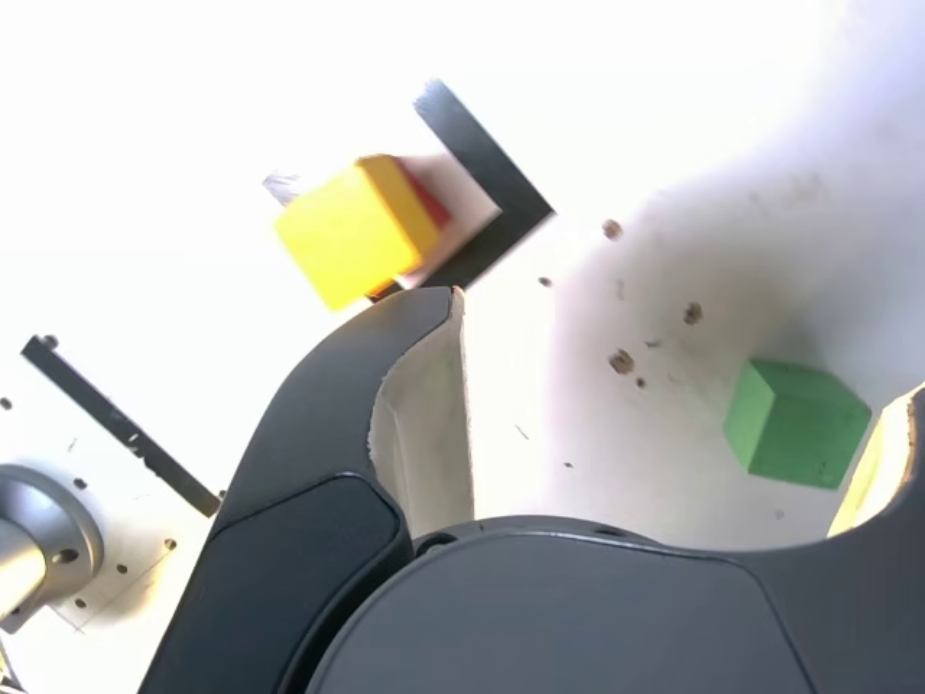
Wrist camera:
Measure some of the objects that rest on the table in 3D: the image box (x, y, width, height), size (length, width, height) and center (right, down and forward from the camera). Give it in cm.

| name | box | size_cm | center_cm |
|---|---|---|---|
| green cube | [724, 360, 148, 129] | [4.2, 4.0, 4.3] | [14.6, 3.1, 25.4] |

